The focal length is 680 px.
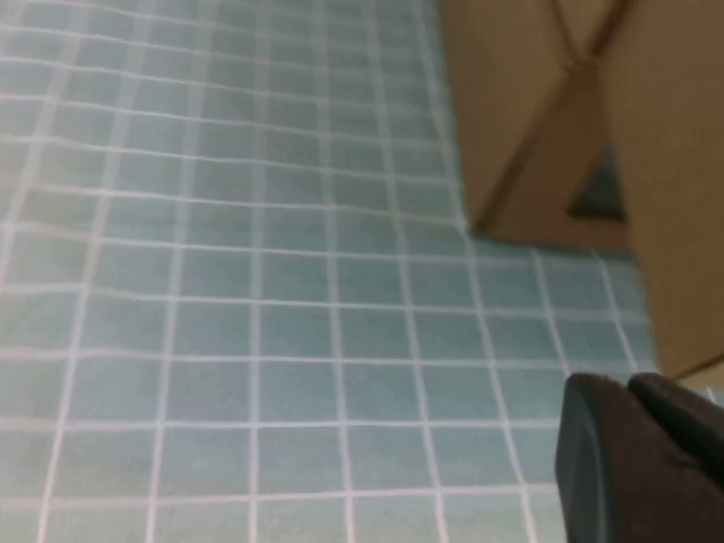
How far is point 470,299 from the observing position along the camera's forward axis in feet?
1.41

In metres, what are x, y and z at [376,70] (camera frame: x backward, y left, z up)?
(-0.547, -0.017, 0.167)

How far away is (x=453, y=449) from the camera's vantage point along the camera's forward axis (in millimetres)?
369

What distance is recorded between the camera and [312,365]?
38.2 centimetres

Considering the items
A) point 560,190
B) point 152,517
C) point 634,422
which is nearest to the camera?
point 634,422

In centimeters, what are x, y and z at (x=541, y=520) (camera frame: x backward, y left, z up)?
(-35.6, -9.6, -12.4)

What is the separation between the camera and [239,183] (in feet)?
1.47

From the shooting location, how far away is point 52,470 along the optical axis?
0.33 meters

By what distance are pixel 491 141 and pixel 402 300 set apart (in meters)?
0.12

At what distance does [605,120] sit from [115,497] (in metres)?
0.32

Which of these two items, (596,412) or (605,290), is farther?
(605,290)

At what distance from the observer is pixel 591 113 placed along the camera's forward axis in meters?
0.37

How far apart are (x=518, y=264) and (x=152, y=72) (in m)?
0.29

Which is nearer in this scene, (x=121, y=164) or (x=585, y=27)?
(x=585, y=27)

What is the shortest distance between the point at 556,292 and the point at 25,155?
34.5 centimetres

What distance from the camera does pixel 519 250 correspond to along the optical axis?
460mm

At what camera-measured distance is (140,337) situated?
1.221 feet

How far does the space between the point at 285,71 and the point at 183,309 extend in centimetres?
22.7

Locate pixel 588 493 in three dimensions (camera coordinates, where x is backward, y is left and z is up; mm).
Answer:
(-99, -34, -31)

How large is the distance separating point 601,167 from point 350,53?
0.788ft

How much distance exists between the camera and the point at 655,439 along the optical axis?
3.62 inches

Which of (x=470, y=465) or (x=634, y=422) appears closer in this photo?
(x=634, y=422)

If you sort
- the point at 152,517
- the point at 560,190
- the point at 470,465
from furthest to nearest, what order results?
the point at 560,190 > the point at 470,465 > the point at 152,517
